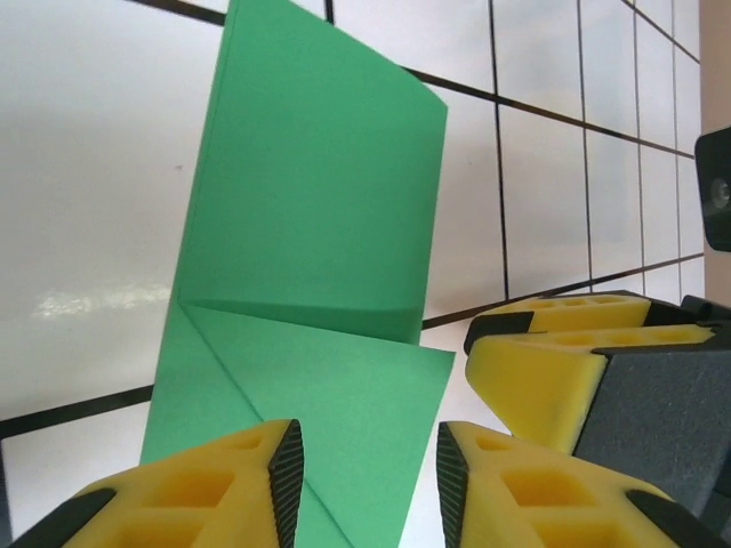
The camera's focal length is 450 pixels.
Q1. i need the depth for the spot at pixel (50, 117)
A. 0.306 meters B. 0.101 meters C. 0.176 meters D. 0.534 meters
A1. B

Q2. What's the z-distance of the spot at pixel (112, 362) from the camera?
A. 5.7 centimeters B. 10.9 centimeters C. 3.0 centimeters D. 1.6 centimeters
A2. B

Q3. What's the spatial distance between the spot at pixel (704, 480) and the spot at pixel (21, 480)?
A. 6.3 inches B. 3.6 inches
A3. A

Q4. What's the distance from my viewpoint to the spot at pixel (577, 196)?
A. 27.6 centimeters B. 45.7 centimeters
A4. A

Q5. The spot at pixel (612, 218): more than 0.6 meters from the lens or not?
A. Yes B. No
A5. B

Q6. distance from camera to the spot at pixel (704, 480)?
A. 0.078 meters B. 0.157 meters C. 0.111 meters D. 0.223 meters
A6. C

